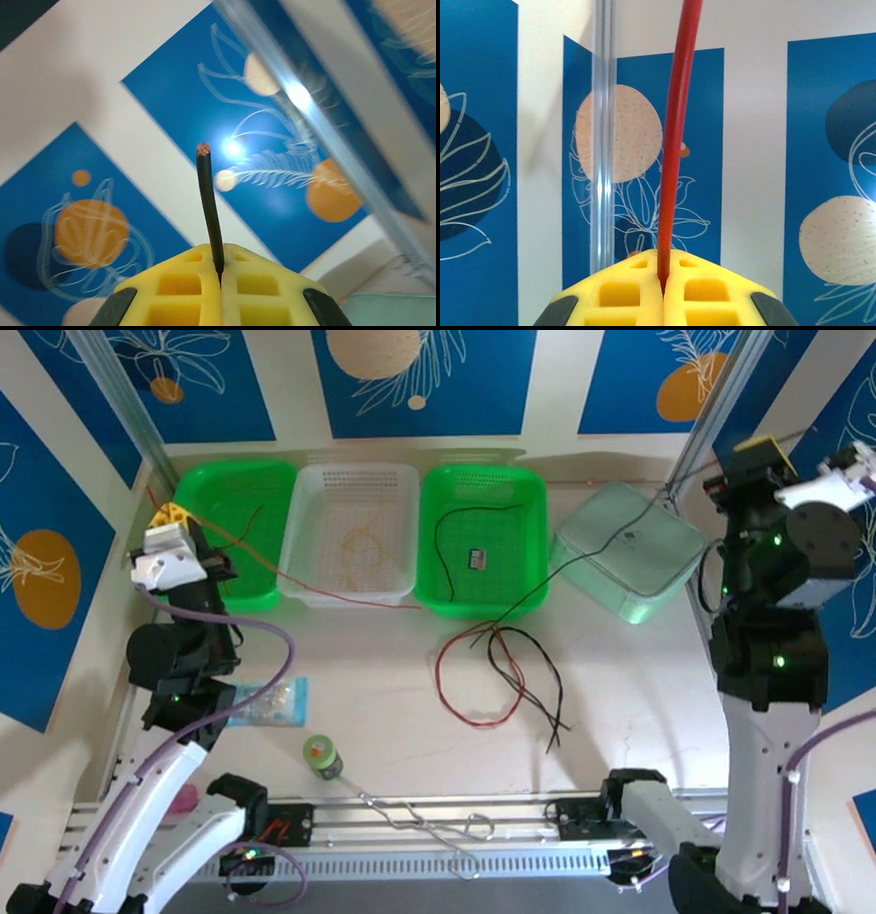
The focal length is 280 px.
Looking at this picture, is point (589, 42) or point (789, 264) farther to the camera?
point (589, 42)

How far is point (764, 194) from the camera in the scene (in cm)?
55.6

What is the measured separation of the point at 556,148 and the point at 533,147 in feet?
0.194

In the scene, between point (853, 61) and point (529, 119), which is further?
point (853, 61)

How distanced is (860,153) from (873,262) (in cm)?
20.1

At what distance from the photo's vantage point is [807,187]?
53.1 cm

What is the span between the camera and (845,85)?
511 millimetres

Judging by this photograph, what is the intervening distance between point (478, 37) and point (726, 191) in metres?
0.494

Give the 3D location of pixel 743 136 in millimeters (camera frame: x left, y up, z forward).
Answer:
(-177, 54, 568)

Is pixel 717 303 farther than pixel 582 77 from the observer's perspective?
No

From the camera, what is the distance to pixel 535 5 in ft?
1.504

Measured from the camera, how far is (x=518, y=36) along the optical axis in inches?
16.79

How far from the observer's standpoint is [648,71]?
63.0 centimetres

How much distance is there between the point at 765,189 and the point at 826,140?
14.5 centimetres

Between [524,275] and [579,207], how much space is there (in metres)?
0.177

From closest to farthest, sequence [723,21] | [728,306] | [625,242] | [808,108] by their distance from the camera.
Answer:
[728,306], [808,108], [723,21], [625,242]

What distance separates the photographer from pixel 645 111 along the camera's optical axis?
2.075 ft

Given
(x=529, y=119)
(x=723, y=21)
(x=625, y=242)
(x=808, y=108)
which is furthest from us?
(x=625, y=242)

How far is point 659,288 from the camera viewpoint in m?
0.069

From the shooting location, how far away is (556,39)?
51.1 centimetres

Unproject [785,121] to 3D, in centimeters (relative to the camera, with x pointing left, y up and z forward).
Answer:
(-25.3, 8.2, 54.3)

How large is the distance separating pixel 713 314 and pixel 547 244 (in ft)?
1.631

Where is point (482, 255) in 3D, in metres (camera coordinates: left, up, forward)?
(0.238, -0.126, 0.374)
